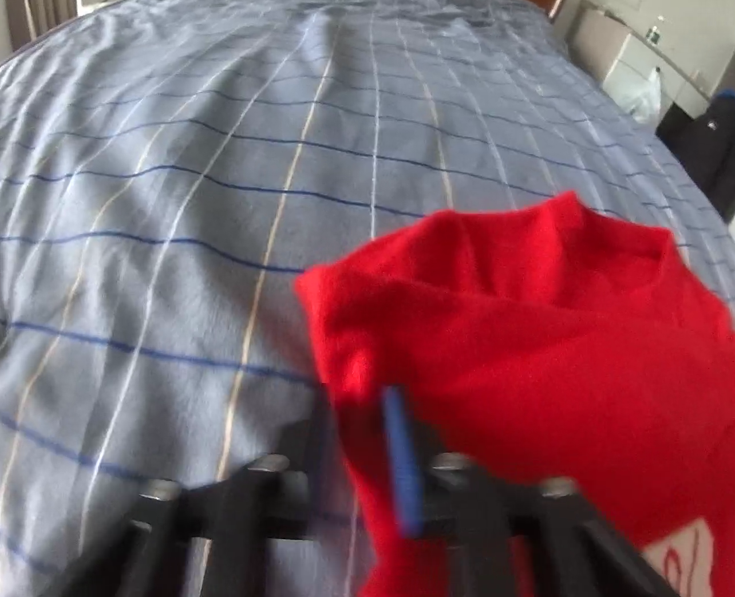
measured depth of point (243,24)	0.381 m.
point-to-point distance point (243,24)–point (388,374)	0.533 m.
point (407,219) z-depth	0.197 m.
